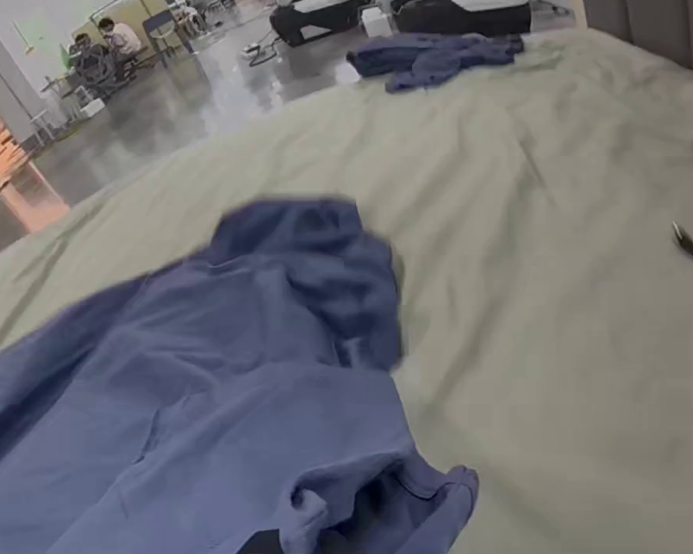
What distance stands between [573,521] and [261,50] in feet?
14.049

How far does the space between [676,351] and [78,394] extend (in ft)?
1.393

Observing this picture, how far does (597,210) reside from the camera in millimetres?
359

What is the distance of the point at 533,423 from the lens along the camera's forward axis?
0.241m

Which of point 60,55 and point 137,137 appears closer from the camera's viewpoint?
point 137,137

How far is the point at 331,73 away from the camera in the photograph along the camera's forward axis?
263.2 cm

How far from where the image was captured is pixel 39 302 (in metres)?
0.566

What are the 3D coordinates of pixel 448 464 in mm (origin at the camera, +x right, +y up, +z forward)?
(61, -106, 236)

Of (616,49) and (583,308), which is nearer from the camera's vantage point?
(583,308)

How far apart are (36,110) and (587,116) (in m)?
7.349

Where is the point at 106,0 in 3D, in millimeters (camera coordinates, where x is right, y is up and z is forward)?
(-3371, 4374, 5254)

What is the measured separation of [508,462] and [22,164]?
23.266ft

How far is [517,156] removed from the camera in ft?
1.491

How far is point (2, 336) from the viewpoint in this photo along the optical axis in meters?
0.534

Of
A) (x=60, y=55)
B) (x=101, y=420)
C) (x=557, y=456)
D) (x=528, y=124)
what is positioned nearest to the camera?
(x=557, y=456)

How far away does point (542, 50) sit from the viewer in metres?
0.707

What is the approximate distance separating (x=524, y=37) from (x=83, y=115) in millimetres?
6243

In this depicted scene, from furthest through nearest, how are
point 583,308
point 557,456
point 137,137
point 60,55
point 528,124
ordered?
point 60,55 → point 137,137 → point 528,124 → point 583,308 → point 557,456

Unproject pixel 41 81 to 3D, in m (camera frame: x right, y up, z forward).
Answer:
(-4.517, 3.283, 5.388)

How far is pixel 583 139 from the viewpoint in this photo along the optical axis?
45.1 cm

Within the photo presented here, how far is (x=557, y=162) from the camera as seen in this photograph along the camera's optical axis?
0.428 m

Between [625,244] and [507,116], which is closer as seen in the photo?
[625,244]

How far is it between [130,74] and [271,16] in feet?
11.112
